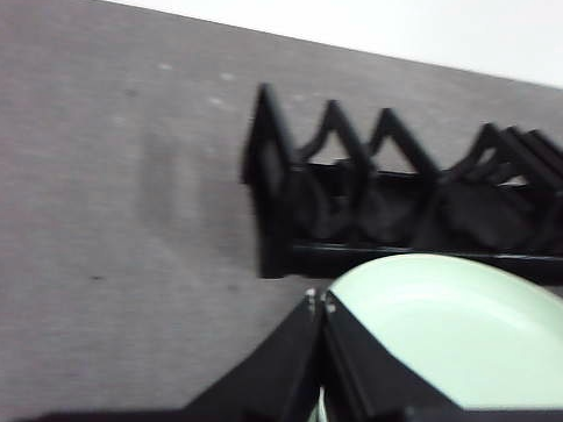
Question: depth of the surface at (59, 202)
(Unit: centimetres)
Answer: 33.9 cm

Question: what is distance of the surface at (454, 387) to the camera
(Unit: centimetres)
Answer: 28.3 cm

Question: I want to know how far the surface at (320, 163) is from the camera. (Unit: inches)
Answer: 17.1 in

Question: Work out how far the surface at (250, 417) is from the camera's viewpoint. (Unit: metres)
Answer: 0.061 m

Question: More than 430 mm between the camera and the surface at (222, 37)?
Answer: yes

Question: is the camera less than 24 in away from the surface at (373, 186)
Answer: yes

